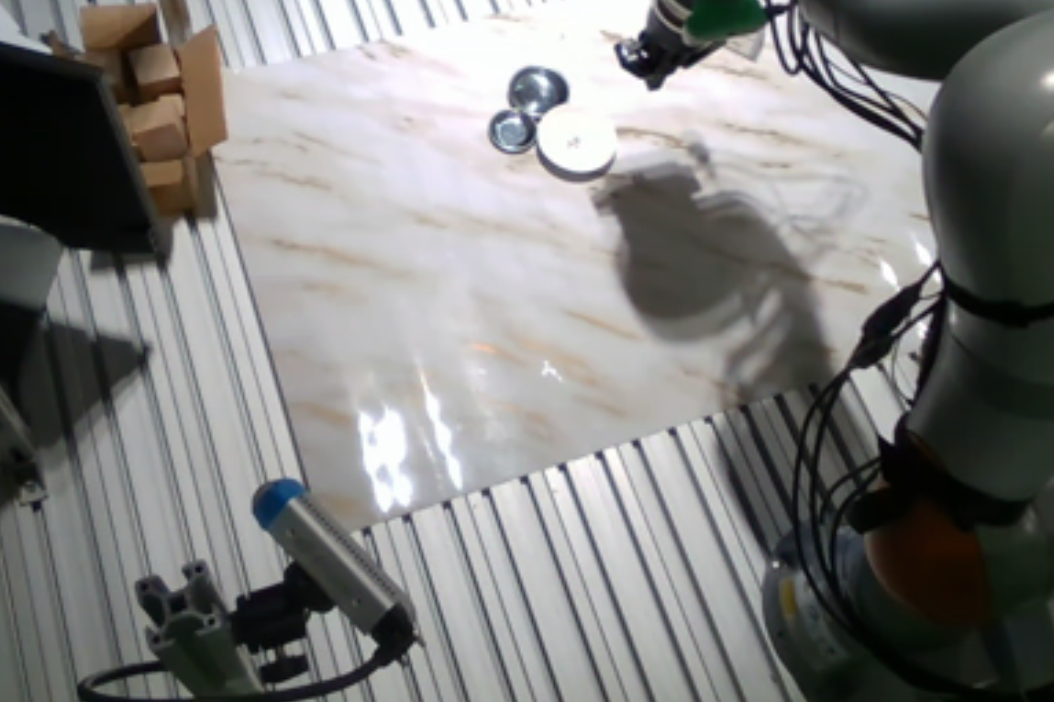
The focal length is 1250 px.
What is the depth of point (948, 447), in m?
0.931
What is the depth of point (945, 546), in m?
0.943
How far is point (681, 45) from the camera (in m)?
1.282
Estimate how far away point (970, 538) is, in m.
0.934
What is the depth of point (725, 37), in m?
1.353
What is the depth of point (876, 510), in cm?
98.6
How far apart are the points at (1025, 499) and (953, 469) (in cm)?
5.4
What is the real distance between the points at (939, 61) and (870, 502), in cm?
35.0
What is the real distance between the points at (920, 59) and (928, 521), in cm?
34.6
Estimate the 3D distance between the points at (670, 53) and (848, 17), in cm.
42.2
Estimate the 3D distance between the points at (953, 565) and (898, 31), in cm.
40.3
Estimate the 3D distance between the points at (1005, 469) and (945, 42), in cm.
31.1
